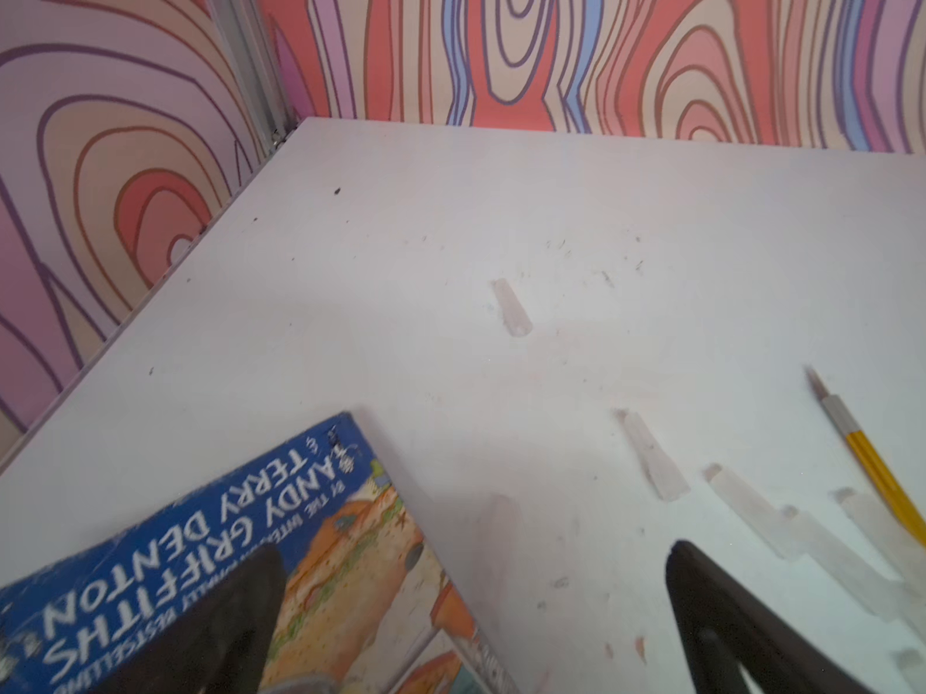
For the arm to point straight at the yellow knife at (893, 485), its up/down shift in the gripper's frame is 2.0 inches down.
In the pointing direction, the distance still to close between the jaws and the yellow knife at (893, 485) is 2.9 inches.
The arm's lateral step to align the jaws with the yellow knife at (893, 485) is 7.8 inches right.
